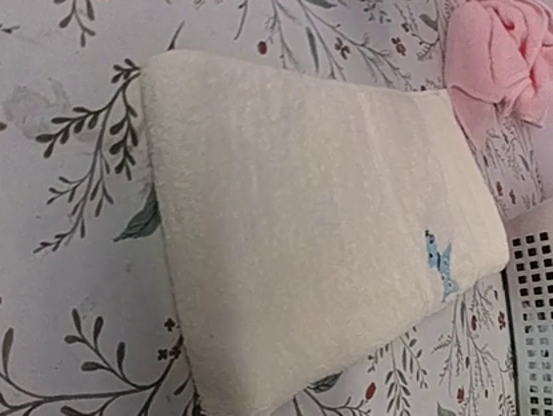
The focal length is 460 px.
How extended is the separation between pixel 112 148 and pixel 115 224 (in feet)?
0.09

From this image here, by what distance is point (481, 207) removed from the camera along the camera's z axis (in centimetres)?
27.8

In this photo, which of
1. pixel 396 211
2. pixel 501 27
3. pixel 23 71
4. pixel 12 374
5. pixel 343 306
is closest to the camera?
pixel 12 374

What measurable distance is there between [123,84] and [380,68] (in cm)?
18.6

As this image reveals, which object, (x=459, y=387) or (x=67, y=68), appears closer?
(x=67, y=68)

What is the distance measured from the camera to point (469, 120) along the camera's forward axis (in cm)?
36.5

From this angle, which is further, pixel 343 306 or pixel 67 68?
pixel 343 306

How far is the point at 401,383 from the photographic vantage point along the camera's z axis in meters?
0.23

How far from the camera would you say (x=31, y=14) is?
135mm

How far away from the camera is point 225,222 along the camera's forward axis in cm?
15.7

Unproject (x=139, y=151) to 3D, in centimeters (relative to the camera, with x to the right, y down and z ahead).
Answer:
(-4.8, -2.0, 15.5)

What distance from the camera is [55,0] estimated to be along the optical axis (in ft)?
0.47

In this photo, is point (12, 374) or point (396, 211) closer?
point (12, 374)

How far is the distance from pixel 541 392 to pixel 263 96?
1.061ft

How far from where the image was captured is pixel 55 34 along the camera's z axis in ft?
0.46

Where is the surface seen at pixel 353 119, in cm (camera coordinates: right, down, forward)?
(3.9, -4.5, 22.4)

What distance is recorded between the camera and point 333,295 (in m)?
0.18

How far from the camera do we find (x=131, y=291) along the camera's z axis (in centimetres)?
14.1

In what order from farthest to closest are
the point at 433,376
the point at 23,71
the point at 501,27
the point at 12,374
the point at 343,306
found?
the point at 501,27 → the point at 433,376 → the point at 343,306 → the point at 23,71 → the point at 12,374

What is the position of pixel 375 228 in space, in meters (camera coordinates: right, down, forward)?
(0.047, 0.010, 0.211)

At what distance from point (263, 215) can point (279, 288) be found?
2.8 centimetres

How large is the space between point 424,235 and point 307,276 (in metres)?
0.10

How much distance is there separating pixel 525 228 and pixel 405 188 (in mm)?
161
